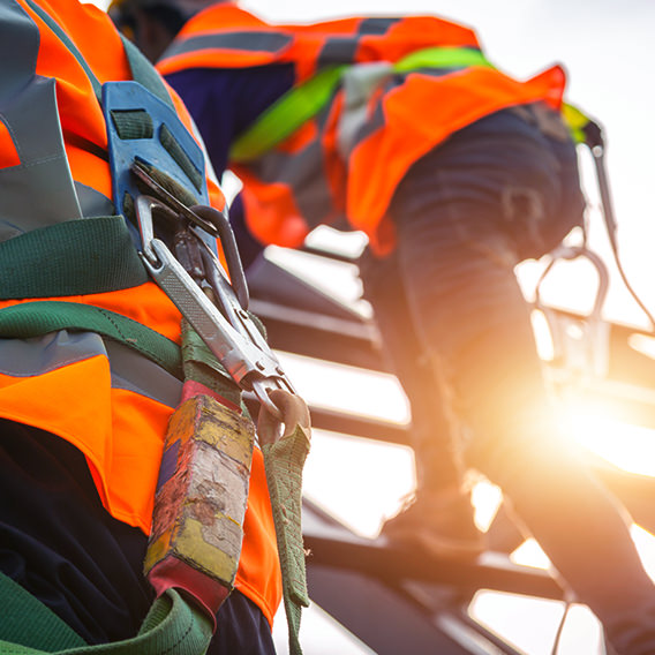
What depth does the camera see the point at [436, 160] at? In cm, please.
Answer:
about 158.8 cm
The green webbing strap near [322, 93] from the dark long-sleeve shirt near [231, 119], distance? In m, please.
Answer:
about 0.135 m
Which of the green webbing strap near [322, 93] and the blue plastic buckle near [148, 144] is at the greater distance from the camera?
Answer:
the green webbing strap
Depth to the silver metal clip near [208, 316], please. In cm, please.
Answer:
about 104.2 cm
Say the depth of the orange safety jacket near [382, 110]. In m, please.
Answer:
about 1.615 m
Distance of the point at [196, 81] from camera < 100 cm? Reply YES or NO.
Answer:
NO
